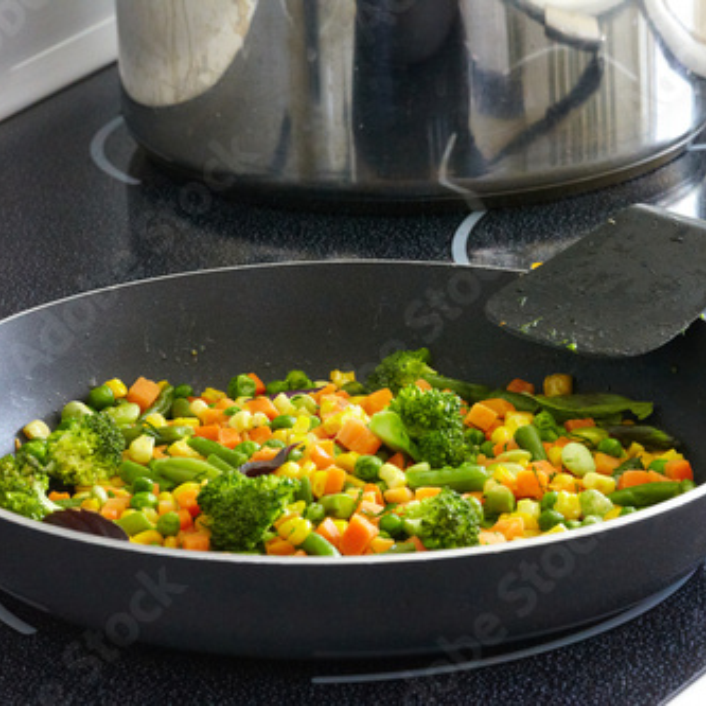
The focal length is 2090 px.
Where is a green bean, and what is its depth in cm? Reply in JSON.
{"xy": [185, 469], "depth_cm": 63.8}
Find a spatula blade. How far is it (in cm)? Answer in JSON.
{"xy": [626, 283], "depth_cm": 67.8}
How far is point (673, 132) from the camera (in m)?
0.903
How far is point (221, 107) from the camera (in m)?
0.856
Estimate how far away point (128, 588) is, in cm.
55.0
